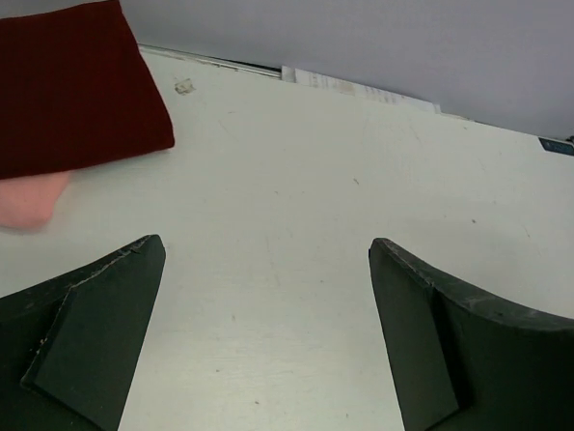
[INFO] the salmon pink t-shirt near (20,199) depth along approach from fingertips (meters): 0.14
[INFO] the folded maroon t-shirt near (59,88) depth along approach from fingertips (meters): 0.25
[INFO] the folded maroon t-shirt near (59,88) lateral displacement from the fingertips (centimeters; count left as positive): 22
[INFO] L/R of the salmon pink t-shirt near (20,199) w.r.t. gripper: left
